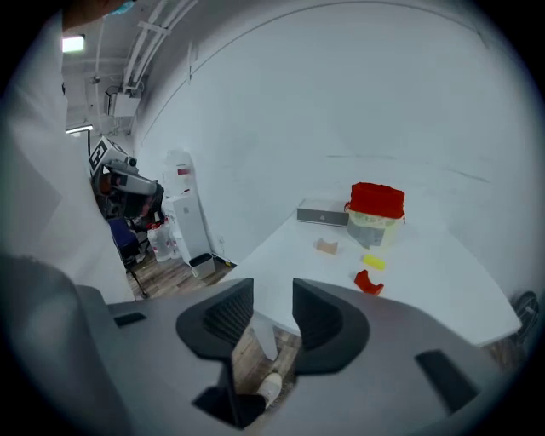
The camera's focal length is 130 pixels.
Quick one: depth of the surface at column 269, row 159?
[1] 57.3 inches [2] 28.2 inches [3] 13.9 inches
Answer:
[2]
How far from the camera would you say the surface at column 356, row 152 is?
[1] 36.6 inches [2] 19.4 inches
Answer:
[2]
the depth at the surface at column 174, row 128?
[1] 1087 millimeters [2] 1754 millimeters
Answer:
[1]
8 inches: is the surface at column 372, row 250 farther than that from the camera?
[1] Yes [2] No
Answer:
[1]
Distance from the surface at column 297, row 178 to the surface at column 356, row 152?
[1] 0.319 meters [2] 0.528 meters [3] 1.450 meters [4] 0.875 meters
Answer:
[1]
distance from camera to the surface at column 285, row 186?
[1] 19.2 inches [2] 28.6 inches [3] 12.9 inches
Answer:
[2]
